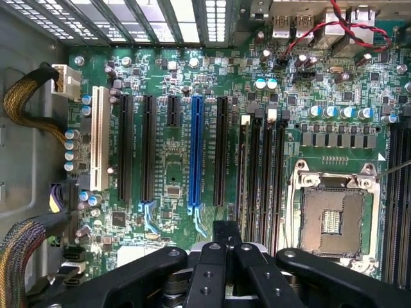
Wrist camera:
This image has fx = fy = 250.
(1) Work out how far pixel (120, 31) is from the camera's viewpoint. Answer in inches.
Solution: 7.5 inches.
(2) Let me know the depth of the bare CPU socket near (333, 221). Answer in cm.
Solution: 21.1 centimetres.
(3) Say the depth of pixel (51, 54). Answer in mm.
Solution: 209 millimetres.
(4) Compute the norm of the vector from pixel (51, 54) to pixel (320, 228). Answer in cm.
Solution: 26.8 centimetres.
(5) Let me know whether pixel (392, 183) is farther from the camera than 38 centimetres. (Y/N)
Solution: N.
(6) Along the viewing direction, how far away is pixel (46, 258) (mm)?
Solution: 216 millimetres.
